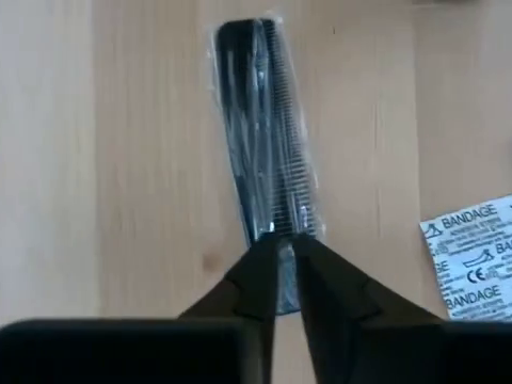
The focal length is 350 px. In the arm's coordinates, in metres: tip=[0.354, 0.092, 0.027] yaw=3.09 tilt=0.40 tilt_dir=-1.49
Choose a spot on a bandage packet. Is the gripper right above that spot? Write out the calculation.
Bandage packet: pixel (509, 251)
Spot straight below the gripper: (286, 236)
Offset right in the picture ≈ 0.093 m
Offset up in the picture ≈ -0.005 m
Picture right, in the arm's axes = (cos(yaw), sin(yaw)) = (cos(3.09), sin(3.09)) = (-0.999, 0.052)
Picture up, in the arm's axes = (-sin(yaw), cos(yaw)) = (-0.052, -0.999)
Move = offset right × picture right + offset up × picture up = 0.093 × (-0.999, 0.052) + (-0.005) × (-0.052, -0.999) = (-0.093, 0.010) m
Goal = tip + move = (0.354, 0.092) + (-0.093, 0.010) = (0.261, 0.102) m
Distance to move = √((-0.093)² + 0.010²) = 0.094 m
Lined up (within 0.02 m)? 0.094 ≥ 0.02, so no
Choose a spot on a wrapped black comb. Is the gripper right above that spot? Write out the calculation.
Wrapped black comb: pixel (268, 225)
Spot straight below the gripper: (286, 236)
Offset right in the picture ≈ -0.008 m
Offset up in the picture ≈ 0.006 m
Picture right, in the arm's axes = (cos(yaw), sin(yaw)) = (cos(3.09), sin(3.09)) = (-0.999, 0.052)
Picture up, in the arm's axes = (-sin(yaw), cos(yaw)) = (-0.052, -0.999)
Move = offset right × picture right + offset up × picture up = -0.008 × (-0.999, 0.052) + 0.006 × (-0.052, -0.999) = (0.008, -0.006) m
Goal = tip + move = (0.354, 0.092) + (0.008, -0.006) = (0.362, 0.086) m
Distance to move = √(0.008² + (-0.006)²) = 0.010 m
Lined up (within 0.02 m)? 0.010 < 0.02, so yes
